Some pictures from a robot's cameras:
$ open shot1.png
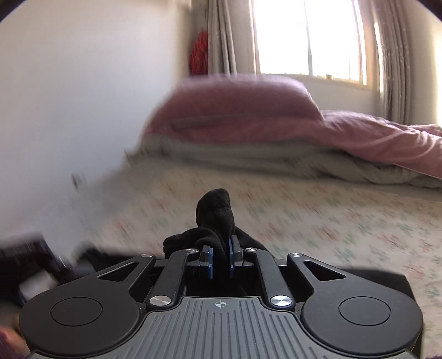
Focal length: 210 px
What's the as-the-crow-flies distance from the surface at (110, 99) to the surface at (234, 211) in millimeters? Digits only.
1289
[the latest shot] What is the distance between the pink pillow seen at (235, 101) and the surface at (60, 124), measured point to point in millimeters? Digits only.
1003
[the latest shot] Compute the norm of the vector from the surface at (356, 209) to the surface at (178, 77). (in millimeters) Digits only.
1997
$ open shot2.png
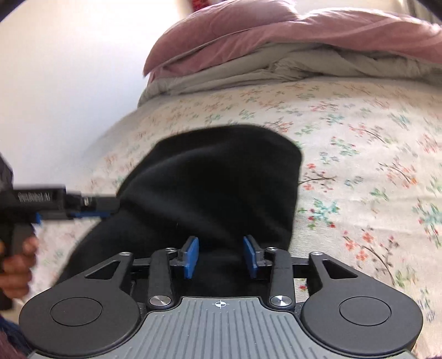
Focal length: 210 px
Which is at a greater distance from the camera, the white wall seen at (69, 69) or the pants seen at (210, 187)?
white wall
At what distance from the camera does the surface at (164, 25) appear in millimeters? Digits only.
1339
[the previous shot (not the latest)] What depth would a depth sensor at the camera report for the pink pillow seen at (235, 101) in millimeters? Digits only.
668
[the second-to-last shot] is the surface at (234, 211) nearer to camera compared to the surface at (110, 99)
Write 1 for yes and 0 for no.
1
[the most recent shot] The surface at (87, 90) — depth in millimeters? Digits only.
1020
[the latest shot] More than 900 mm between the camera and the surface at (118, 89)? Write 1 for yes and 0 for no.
1
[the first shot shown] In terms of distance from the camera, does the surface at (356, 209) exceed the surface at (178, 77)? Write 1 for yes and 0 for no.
0
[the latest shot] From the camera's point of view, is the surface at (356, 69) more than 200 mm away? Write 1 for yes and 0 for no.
1
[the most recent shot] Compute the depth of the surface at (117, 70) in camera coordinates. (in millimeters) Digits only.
1156
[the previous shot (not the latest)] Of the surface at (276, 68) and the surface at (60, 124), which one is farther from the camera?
surface at (276, 68)
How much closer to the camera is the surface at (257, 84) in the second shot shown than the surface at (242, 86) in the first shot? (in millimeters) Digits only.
185
